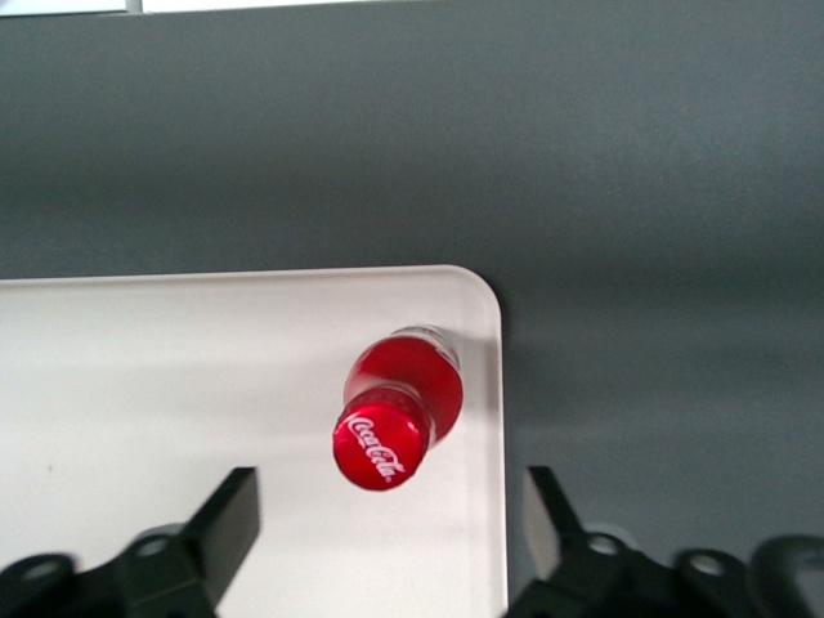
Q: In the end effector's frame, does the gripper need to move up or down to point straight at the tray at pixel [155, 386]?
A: down
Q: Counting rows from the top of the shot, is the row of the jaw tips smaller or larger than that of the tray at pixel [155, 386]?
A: larger
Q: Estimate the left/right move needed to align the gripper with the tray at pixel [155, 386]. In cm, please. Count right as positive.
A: -16.8
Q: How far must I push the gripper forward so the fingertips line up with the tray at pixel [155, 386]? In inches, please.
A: 6.9
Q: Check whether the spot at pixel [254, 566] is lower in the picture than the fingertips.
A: yes
